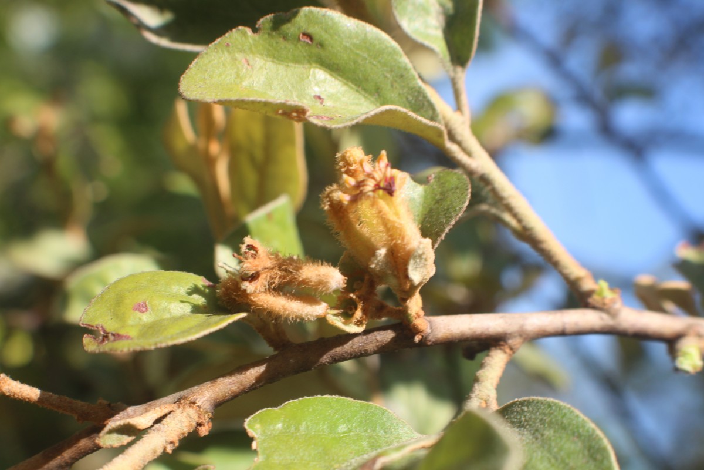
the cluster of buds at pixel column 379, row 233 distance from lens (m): 0.107
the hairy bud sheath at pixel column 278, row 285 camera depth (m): 0.111
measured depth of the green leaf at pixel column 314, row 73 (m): 0.114
